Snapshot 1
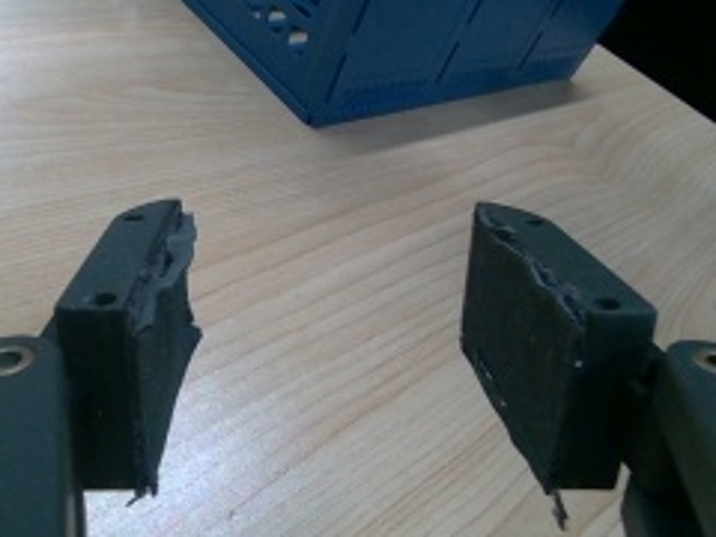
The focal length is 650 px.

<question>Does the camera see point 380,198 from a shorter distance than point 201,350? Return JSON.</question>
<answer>{"value": false}</answer>
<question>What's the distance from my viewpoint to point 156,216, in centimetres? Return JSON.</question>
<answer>{"value_cm": 9.7}</answer>
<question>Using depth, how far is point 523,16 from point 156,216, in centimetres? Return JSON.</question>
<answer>{"value_cm": 31.8}</answer>
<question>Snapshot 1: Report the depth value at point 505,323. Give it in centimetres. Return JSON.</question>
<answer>{"value_cm": 10.0}</answer>
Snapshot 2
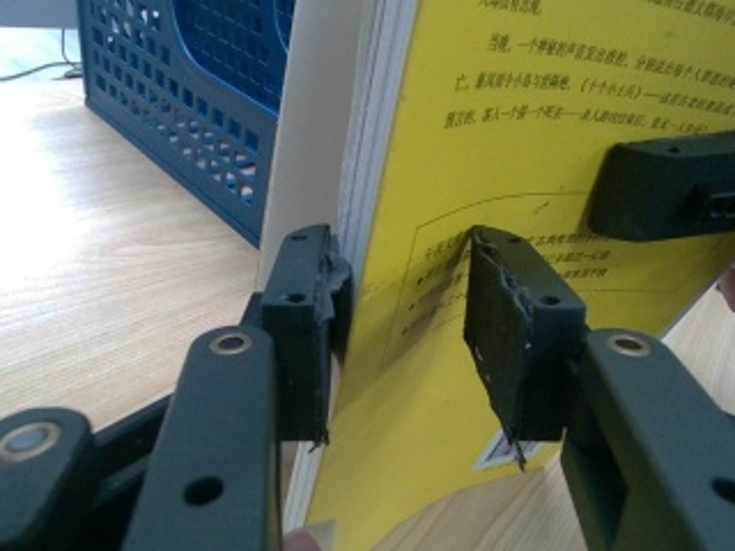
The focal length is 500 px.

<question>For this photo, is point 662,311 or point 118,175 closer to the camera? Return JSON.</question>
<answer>{"value": "point 662,311"}</answer>
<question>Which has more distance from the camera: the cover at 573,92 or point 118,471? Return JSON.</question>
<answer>{"value": "cover at 573,92"}</answer>
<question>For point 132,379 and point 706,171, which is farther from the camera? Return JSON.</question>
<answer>{"value": "point 132,379"}</answer>
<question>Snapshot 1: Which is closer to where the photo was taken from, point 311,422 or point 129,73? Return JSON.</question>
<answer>{"value": "point 311,422"}</answer>
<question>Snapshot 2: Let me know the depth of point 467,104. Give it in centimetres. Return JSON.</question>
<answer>{"value_cm": 9.9}</answer>
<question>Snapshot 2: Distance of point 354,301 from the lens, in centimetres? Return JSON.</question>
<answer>{"value_cm": 9.8}</answer>
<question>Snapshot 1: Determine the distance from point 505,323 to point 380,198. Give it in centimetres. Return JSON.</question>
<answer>{"value_cm": 19.6}</answer>
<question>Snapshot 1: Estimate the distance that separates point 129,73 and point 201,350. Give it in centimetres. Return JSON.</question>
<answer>{"value_cm": 15.5}</answer>
